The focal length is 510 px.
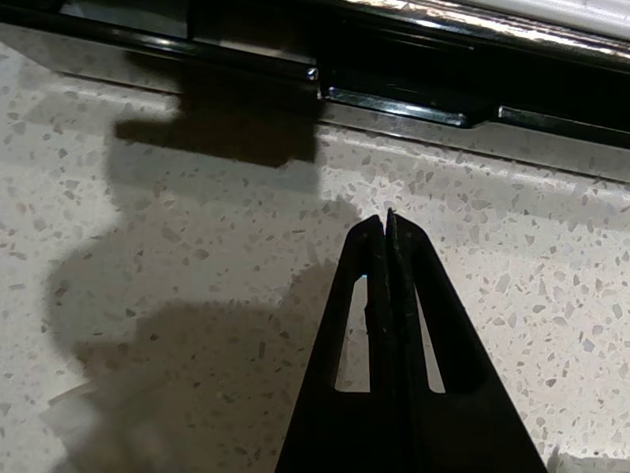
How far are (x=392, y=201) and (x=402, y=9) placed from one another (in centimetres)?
7.5

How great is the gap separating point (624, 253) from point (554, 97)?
81 millimetres

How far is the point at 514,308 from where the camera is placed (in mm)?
181

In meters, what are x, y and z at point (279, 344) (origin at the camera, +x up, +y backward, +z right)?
(-0.038, -0.178, -0.012)

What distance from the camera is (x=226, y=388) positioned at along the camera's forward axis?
17.7 cm

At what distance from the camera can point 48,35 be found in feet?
0.413

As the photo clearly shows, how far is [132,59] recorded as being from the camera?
0.135 metres

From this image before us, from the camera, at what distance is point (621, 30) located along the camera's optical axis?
0.116 m

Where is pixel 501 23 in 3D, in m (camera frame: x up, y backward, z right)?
(0.048, -0.116, 0.042)

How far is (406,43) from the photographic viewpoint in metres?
0.125

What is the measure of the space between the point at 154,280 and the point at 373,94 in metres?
0.095

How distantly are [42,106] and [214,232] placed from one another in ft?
0.228

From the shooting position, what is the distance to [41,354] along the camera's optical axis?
175 millimetres

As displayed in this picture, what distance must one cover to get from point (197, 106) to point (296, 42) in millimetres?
56

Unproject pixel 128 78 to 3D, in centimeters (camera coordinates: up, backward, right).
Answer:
(4.8, -16.1, -5.7)

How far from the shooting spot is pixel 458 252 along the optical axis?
18.0cm

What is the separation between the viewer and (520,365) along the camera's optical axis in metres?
0.181

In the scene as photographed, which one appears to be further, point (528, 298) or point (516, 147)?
point (528, 298)

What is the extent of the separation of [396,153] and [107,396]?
0.130 m
